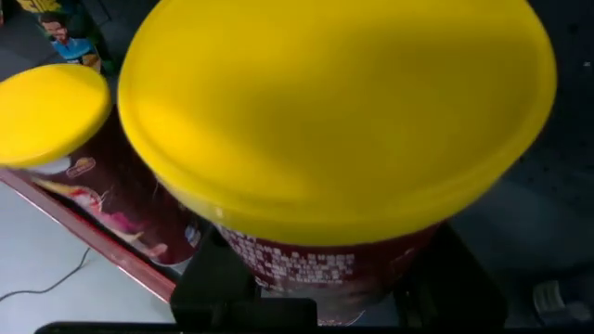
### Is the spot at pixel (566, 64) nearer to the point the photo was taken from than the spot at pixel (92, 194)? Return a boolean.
False

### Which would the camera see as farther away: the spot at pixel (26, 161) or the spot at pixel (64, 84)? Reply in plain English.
the spot at pixel (64, 84)

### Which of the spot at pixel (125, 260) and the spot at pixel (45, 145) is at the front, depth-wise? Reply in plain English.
Going with the spot at pixel (45, 145).

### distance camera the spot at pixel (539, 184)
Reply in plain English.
Its depth is about 354 millimeters.

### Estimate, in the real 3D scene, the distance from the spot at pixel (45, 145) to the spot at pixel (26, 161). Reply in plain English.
About 11 millimeters, straight-line.

